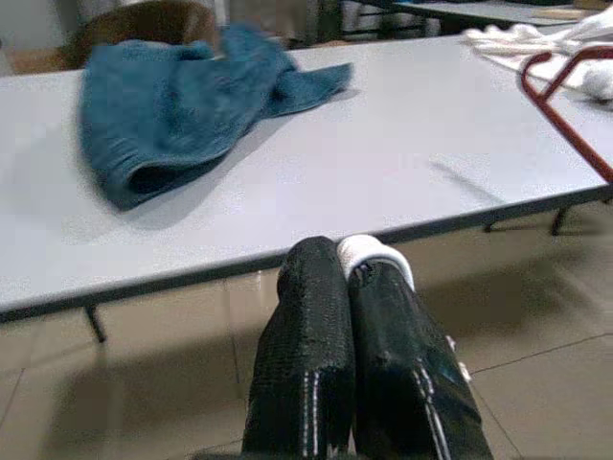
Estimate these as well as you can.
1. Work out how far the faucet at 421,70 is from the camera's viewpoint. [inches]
Faucet not found.
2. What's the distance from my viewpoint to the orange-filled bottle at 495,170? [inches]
Orange-filled bottle not visible.
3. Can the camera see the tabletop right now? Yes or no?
Yes.
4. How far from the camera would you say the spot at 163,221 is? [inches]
About 11.4in.
